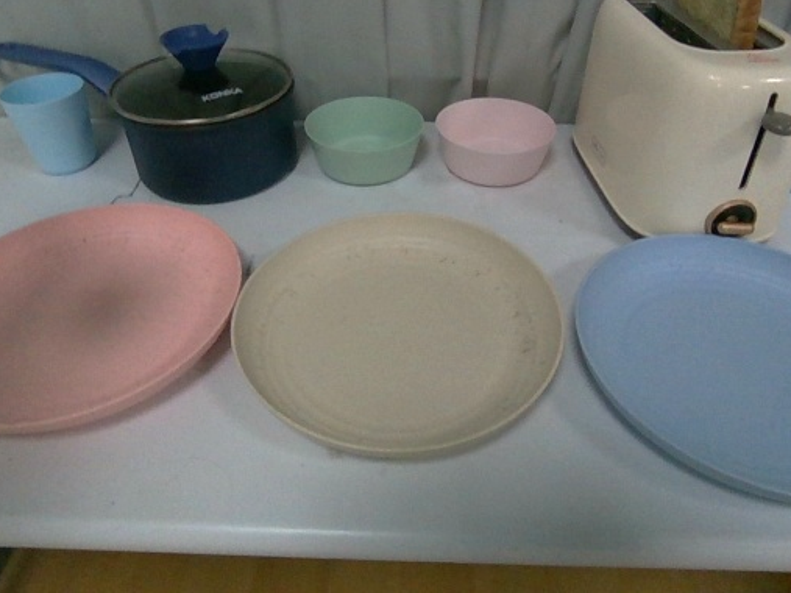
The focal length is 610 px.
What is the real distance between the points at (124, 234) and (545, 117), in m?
0.46
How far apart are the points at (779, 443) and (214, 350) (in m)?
0.36
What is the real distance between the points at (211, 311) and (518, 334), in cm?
22.3
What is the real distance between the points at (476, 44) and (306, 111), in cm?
19.2
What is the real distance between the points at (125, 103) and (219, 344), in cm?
26.5
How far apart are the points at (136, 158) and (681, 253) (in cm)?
49.7
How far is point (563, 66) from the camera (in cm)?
64.4
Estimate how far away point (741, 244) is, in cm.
48.0
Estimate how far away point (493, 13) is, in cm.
61.5
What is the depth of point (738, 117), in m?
0.46
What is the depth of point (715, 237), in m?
0.49
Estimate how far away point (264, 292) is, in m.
0.45
